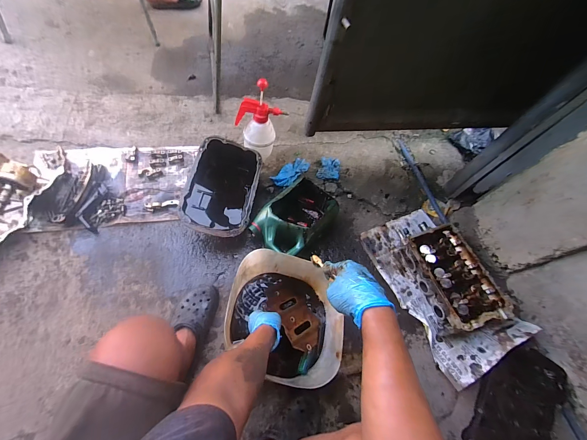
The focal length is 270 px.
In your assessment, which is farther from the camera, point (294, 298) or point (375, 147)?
point (375, 147)

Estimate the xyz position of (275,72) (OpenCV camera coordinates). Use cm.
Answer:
(-9.2, -73.8, 132.7)

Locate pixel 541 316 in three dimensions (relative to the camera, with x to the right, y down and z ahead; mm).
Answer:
(729, 285, 779)

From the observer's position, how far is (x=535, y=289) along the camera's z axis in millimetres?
788

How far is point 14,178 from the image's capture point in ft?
2.461

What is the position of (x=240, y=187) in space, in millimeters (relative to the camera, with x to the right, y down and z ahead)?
(-214, -130, 1070)

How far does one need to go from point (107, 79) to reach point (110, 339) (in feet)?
3.981

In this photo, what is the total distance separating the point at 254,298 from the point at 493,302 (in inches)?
27.35

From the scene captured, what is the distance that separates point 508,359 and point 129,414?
2.998 ft

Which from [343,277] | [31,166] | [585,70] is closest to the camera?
[343,277]

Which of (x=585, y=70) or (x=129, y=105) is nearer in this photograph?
(x=585, y=70)

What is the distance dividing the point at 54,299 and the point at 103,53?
3.514 ft

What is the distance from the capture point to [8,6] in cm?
117.5

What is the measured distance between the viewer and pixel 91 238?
32.64 inches

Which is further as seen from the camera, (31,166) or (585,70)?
(31,166)

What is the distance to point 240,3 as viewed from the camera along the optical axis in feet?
5.076

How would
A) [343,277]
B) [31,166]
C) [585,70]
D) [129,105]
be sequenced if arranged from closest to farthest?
[343,277] → [585,70] → [31,166] → [129,105]

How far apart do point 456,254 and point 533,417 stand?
1.464ft

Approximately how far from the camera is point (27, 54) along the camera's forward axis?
3.606 feet

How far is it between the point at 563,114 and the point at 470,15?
1.324 ft

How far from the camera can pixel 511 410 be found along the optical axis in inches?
27.31

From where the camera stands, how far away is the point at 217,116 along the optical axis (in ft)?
3.648

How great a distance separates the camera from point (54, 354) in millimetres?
669
